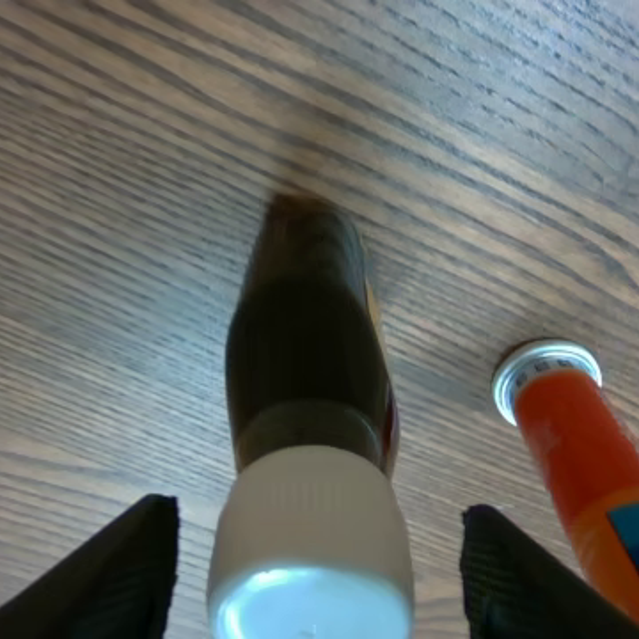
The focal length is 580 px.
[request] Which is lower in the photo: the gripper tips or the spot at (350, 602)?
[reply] In the photo, the spot at (350, 602) appears lower than the gripper tips.
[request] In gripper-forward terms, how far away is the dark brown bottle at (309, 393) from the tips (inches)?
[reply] I'd say 0.4 inches.
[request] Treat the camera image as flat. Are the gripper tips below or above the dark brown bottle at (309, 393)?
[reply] The gripper tips appear below the dark brown bottle at (309, 393) in the camera image.
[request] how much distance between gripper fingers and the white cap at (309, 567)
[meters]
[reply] It's 0.025 meters.
